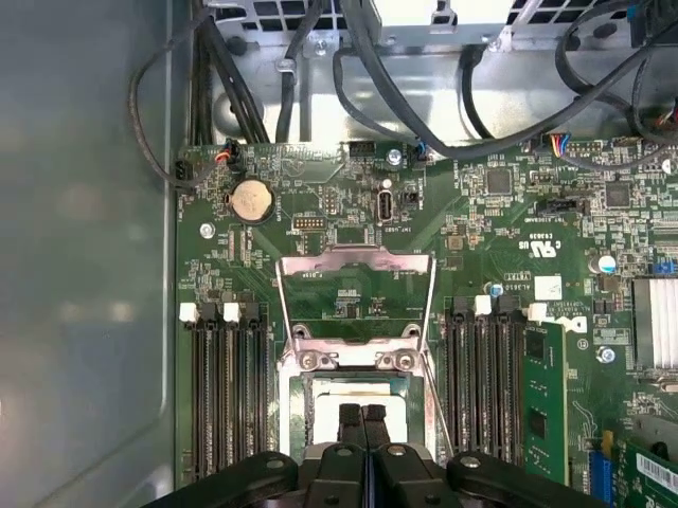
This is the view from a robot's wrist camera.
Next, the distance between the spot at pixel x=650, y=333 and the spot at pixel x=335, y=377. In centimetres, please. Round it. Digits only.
15

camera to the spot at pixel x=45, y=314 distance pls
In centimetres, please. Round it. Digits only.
12

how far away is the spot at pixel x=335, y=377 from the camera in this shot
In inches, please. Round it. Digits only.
8

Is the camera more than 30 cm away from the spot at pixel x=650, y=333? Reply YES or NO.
NO

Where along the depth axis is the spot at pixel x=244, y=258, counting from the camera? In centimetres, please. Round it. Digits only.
21

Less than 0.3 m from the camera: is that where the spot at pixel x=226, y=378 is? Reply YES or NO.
YES

